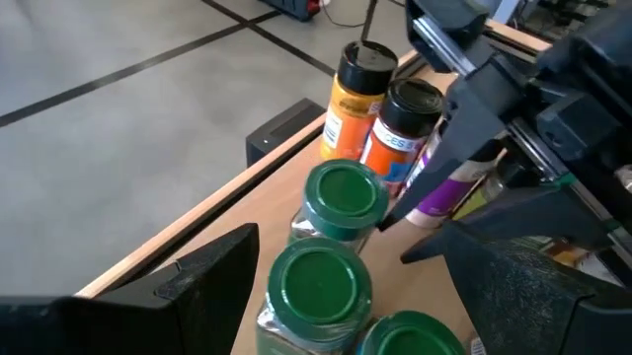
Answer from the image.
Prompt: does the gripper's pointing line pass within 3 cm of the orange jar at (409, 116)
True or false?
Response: false

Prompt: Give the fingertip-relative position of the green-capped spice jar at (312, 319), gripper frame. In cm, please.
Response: left by 1, down by 4, forward by 0

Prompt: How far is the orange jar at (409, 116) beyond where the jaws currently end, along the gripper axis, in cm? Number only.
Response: 13

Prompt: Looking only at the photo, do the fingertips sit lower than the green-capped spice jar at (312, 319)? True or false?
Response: false

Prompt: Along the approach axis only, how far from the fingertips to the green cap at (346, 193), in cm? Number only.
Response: 6

